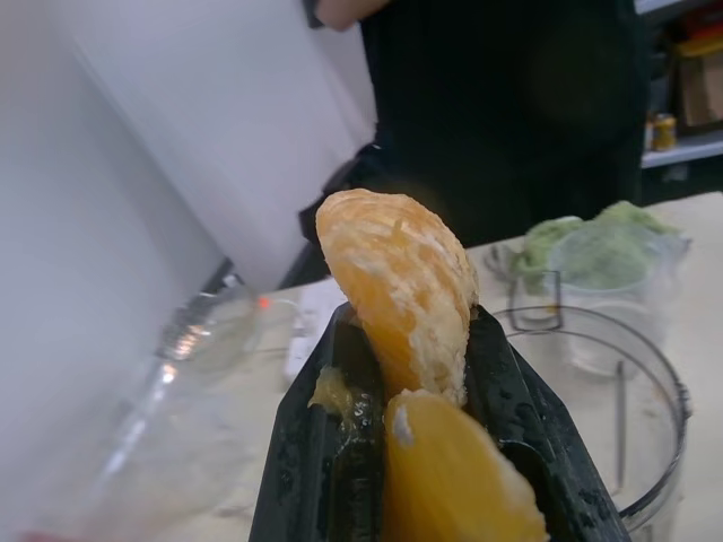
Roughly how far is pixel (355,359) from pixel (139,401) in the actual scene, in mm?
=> Approximately 558mm.
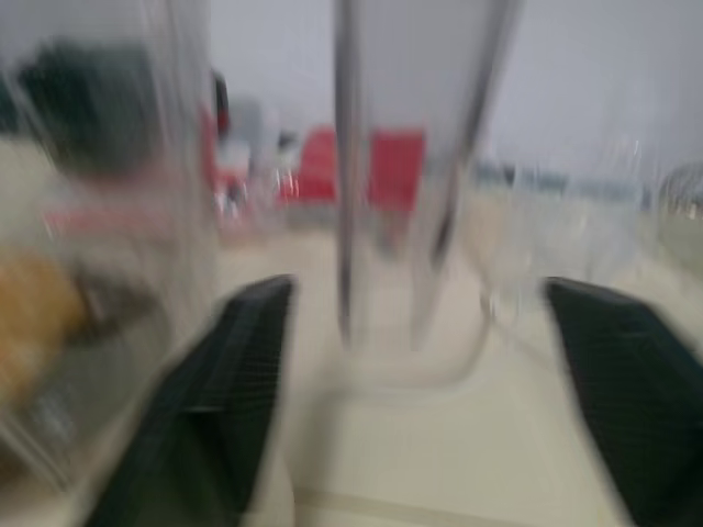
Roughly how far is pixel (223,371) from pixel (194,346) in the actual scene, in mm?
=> Approximately 10mm.
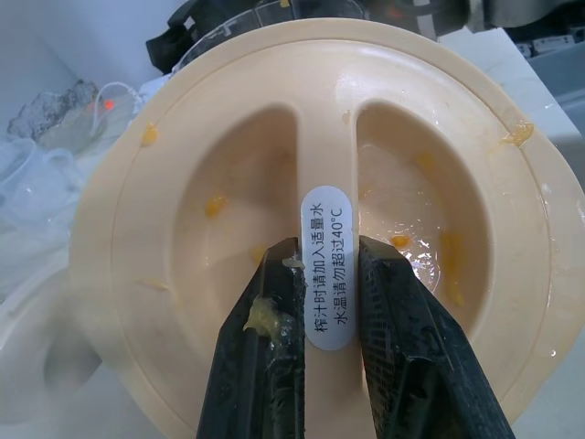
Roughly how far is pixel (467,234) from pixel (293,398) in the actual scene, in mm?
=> Approximately 71mm.
